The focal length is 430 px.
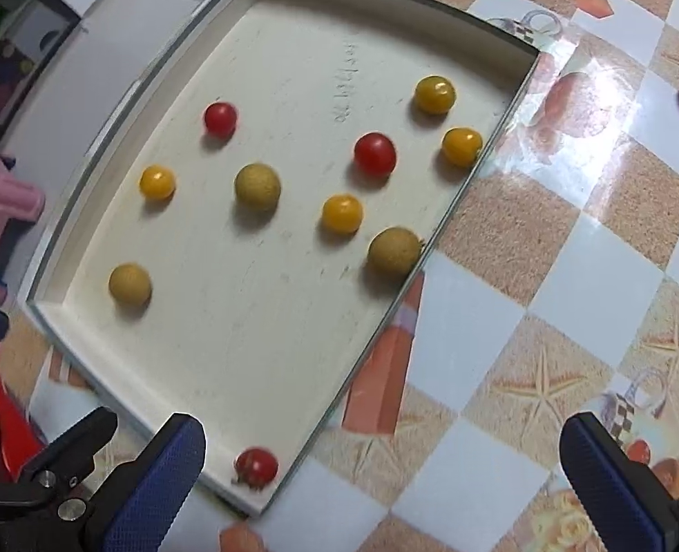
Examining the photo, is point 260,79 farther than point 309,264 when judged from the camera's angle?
Yes

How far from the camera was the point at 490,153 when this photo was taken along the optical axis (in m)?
0.226

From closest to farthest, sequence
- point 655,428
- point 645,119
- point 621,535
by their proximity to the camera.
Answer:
point 621,535 → point 655,428 → point 645,119

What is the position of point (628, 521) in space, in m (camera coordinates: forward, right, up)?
(0.061, 0.058, -0.050)

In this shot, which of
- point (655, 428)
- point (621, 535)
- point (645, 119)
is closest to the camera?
point (621, 535)

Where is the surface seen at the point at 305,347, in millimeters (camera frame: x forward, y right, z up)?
(227, -19, -39)

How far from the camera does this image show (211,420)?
0.232m

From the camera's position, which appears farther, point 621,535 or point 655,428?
point 655,428

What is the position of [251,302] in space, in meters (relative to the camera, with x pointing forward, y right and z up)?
(0.235, -0.049, -0.014)

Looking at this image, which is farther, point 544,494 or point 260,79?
point 260,79

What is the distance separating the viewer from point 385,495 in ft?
0.687

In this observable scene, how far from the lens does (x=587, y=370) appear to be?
0.197 meters

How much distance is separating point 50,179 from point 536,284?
131.2 centimetres

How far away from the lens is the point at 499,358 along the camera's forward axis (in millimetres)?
209

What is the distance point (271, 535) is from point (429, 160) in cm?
23.7

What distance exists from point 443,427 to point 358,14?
10.45 inches

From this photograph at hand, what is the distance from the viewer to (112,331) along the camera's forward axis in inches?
9.97

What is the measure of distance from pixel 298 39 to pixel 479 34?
0.119 m

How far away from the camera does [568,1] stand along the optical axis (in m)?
0.231

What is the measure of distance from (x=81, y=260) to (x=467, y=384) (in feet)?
0.883

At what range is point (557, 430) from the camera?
196mm

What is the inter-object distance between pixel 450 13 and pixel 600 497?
0.814 feet

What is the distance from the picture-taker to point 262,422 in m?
0.226
